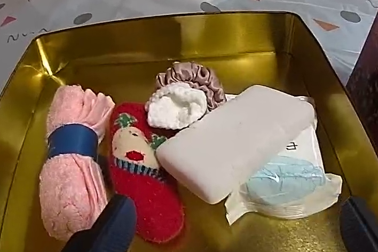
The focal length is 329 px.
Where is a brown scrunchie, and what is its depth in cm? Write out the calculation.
Position in the image: (193, 73)
Edges: (164, 72), (225, 95)
Size in pixels = sqrt((225 - 164)^2 + (95 - 72)^2) = 65 px
Real size: about 4.8 cm
Depth = focal length * real size / size in pixels = 329 * 4.8 / 65 = 24.3 cm
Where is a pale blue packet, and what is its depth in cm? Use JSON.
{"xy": [285, 183], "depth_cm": 19.8}
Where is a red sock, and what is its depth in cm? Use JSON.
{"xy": [143, 170], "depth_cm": 20.0}
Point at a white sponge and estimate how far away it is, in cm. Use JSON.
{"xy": [240, 140], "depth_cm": 20.1}
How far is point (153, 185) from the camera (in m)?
0.20
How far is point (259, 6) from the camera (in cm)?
42.9
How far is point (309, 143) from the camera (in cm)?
21.9
